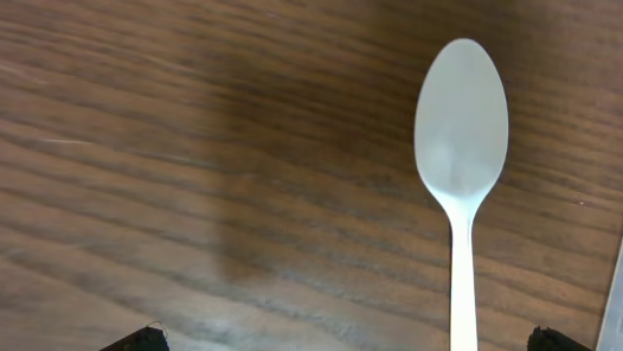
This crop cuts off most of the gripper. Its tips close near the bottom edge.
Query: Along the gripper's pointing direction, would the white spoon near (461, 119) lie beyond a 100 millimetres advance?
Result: nope
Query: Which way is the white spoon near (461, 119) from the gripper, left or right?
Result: Easy: right.
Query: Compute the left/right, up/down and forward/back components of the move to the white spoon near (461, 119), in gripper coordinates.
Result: Move the gripper 45 millimetres right, 41 millimetres up and 75 millimetres forward.
